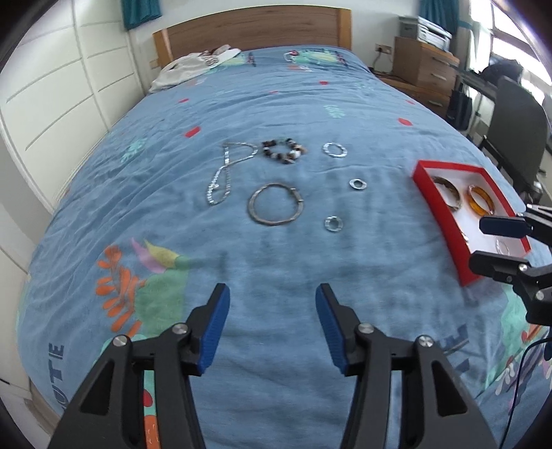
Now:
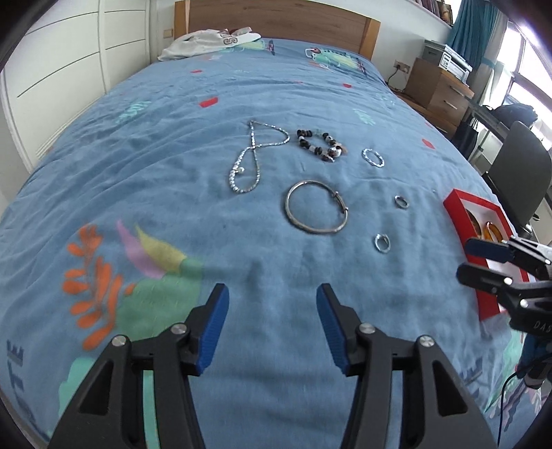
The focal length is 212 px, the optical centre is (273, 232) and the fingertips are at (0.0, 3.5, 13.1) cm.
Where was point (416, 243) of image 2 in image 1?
[371, 219]
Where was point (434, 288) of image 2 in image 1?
[391, 257]
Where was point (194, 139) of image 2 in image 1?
[180, 168]
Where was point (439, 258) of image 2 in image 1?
[399, 229]
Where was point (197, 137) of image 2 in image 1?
[183, 166]
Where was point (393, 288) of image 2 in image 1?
[341, 261]
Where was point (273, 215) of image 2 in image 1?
[239, 217]
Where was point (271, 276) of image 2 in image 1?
[236, 260]
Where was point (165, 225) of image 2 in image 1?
[164, 236]
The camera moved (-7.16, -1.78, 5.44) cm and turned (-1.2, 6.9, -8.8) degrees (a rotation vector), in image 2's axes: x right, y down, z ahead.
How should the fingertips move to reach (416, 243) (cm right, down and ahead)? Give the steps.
Same point in image 1: (371, 219)
Lens distortion: too large to triangulate
Depth ≈ 20.6 cm
Right of the camera ≈ 16.6 cm
Down from the camera ≈ 1.2 cm
Offset = (right, down, depth) − fingertips = (16.6, 1.2, 20.6) − (0.0, 3.5, 13.1) = (16.6, -2.3, 7.5) cm
If I closed now, would that point be between the fingertips? no
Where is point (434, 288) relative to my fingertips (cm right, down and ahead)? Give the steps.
Same point in image 1: (391, 257)
Lens distortion: too large to triangulate
Depth ≈ 17.6 cm
Right of the camera ≈ 17.5 cm
Down from the camera ≈ 6.0 cm
Offset = (right, down, depth) − fingertips = (17.5, 6.0, 17.6) − (0.0, 3.5, 13.1) = (17.5, 2.5, 4.5) cm
If I closed now, would that point be between the fingertips? no
